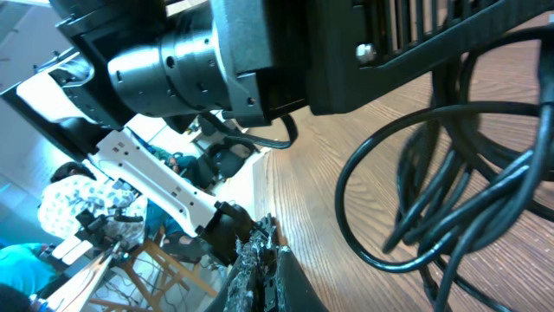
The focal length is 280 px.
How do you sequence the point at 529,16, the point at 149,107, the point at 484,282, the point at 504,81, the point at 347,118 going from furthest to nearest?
the point at 347,118, the point at 504,81, the point at 484,282, the point at 149,107, the point at 529,16

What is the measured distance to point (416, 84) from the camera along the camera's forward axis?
650mm

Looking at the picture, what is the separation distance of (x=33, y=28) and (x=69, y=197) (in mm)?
2396

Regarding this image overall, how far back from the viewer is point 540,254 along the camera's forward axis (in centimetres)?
26.9

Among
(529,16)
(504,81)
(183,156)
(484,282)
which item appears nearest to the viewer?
(529,16)

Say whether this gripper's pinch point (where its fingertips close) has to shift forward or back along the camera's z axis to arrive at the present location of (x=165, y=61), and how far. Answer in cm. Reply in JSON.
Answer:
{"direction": "forward", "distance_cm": 4.0}

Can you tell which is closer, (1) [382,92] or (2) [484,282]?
(1) [382,92]

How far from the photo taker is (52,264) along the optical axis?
5.352 feet

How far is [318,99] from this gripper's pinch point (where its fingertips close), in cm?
6.0

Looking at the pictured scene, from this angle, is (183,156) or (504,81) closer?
(504,81)

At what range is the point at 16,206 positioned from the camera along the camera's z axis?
3.085 metres

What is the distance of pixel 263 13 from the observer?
0.283 ft

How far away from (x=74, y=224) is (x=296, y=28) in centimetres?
183.9

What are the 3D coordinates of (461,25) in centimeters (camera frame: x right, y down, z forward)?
(6.1, -4.2, 9.0)

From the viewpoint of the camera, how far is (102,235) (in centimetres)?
151.6

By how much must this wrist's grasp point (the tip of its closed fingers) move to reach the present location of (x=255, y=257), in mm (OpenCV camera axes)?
(-5, -5, -14)

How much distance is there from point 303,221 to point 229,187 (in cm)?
298.9

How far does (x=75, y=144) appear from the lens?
0.376 metres

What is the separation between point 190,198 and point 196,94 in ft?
1.047

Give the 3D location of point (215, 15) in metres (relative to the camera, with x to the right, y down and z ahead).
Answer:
(-0.019, -0.045, 0.090)

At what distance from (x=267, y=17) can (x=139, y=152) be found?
38.3cm

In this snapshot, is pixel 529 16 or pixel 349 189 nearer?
pixel 529 16

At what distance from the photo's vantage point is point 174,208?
0.421m

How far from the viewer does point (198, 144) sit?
3.758 m

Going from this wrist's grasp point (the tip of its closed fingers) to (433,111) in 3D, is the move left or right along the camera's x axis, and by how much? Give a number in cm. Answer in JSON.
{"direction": "right", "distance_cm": 6.5}

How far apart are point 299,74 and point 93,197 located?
180.4 cm

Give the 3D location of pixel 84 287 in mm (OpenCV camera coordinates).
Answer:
(-939, 655, 1373)
